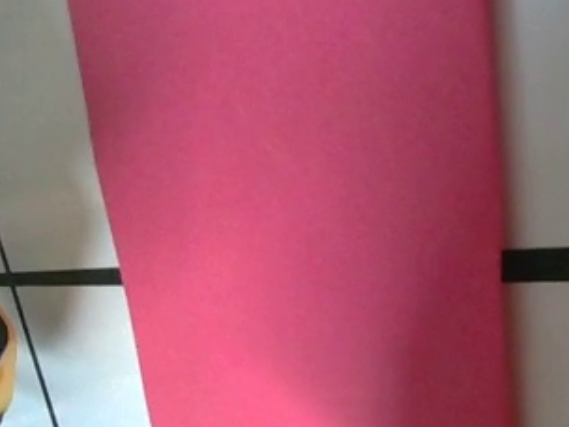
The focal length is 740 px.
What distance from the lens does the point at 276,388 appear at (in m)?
0.12

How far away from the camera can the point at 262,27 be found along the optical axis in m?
0.11

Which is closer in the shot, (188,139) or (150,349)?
(188,139)

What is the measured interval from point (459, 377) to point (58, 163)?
11.0cm

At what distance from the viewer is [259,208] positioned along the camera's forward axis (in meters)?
0.12

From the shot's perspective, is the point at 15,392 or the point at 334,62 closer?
the point at 334,62

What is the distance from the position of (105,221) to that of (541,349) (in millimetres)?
102

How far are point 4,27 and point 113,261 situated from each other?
57 millimetres

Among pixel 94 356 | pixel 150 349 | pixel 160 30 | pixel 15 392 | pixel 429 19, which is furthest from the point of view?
pixel 15 392

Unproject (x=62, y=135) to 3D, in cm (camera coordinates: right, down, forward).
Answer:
(-4.6, -1.6, 16.5)

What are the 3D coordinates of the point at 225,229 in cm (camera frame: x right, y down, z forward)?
(-1.0, 0.3, 12.6)

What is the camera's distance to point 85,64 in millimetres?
150

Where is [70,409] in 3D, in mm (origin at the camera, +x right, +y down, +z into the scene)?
(-57, 53, 203)

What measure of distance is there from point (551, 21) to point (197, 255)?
0.257ft

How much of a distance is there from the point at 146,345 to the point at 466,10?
0.10 meters

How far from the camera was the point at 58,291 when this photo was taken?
188 mm

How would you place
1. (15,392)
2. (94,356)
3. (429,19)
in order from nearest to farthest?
(429,19) < (94,356) < (15,392)

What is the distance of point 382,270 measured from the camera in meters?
0.10

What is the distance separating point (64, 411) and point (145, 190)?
0.09 meters

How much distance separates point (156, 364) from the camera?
0.16 m

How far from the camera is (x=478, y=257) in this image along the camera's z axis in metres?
0.09

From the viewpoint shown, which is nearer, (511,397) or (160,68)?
(511,397)

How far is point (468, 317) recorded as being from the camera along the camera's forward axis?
0.09m
